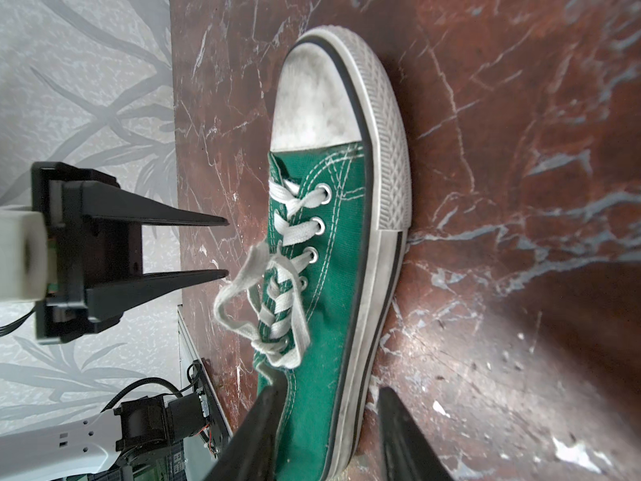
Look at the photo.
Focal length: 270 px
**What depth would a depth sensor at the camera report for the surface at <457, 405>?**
12.4 cm

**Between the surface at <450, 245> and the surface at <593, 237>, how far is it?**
4.6 cm

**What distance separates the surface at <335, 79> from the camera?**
12.1 cm

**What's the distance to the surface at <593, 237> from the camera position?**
8.4 cm

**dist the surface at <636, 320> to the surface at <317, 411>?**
14.6 cm

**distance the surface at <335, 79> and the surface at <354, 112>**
1.7 cm

